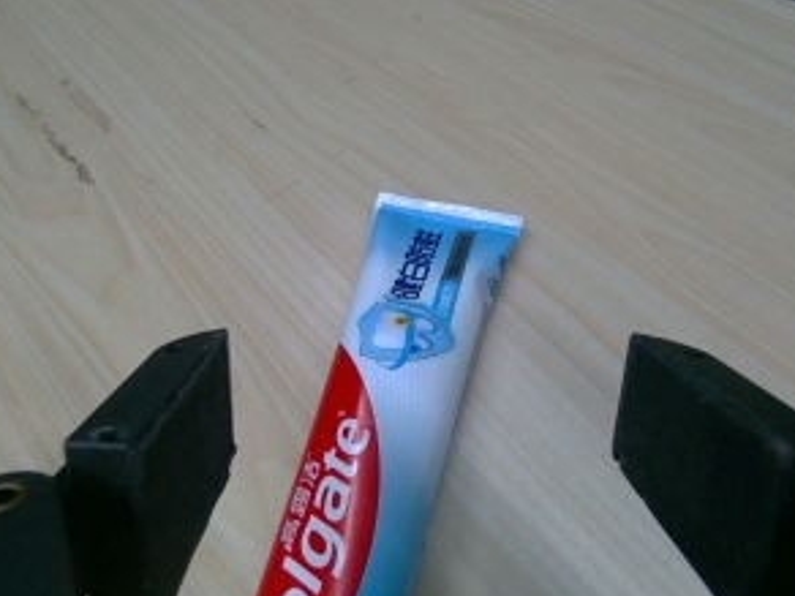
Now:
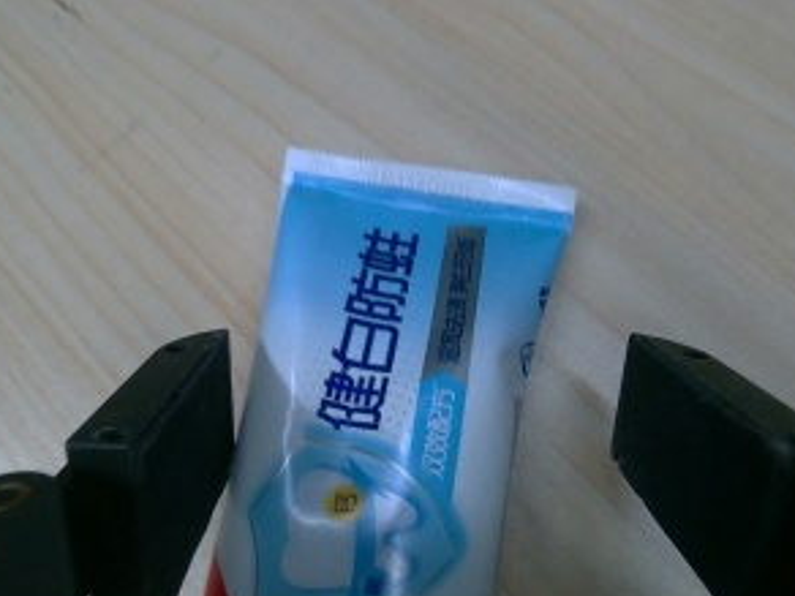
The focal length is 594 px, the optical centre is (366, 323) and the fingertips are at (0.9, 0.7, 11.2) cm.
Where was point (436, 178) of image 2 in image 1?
[453, 209]
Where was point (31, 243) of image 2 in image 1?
[237, 234]
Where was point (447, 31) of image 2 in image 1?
[463, 146]
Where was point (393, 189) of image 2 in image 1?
[431, 212]
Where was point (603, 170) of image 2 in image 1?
[540, 213]
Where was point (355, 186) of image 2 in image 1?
[412, 210]
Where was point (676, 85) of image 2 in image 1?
[582, 177]
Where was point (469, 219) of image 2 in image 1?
[468, 227]
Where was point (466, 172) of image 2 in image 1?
[468, 207]
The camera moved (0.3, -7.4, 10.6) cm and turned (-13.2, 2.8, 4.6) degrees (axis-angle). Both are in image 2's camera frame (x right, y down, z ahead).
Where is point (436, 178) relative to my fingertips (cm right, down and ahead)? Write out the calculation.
Same point in image 1: (453, 209)
Lens distortion: small
Without the rotation = (453, 209) rotated by (13.2, -2.8, -4.6) degrees = (413, 53)
Parallax in y = 53 − 178 = -125 px
Pixels from centre = 53 − 323 = -270 px
Depth = (focal length × move down − pixels from centre × move ahead) ÷ parallax = (594 × (-7.4) − (-270) × 10.6) ÷ (-125) = (-4395.6 − (-2862)) ÷ (-125) = -1533.6 ÷ (-125) = 12.3 cm
Right of the camera = (x − centre x) × depth ÷ focal length = (436 − 366) × 12.3 ÷ 594 = 1.4 cm
Down from the camera = (y − centre y) × depth ÷ focal length = (178 − 323) × 12.3 ÷ 594 = -3.0 cm
Offset = (right, down, depth) − fingertips = (1.4, -3.0, 12.3) − (0.9, 0.7, 11.2) = (0.5, -3.7, 1.1) cm
Between the fingers? no
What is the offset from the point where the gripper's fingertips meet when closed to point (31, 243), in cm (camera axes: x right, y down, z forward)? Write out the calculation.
Same point in image 1: (237, 234)
Lens distortion: small
Without the rotation = (237, 234) rotated by (13.2, -2.8, -4.6) degrees = (184, 97)
Parallax in x = 184 − 31 = 153 px
Pixels from centre = 184 − 366 = -182 px
Depth = (focal length × move right − pixels from centre × move ahead) ÷ parallax = (594 × 0.3 − (-182) × 10.6) ÷ 153 = (178.2 − (-1929.2)) ÷ 153 = 2107.4 ÷ 153 = 13.8 cm
Right of the camera = (x − centre x) × depth ÷ focal length = (31 − 366) × 13.8 ÷ 594 = -7.8 cm
Down from the camera = (y − centre y) × depth ÷ focal length = (243 − 323) × 13.8 ÷ 594 = -1.9 cm
Offset = (right, down, depth) − fingertips = (-7.8, -1.9, 13.8) − (0.9, 0.7, 11.2) = (-8.7, -2.6, 2.6) cm
Between the fingers? no
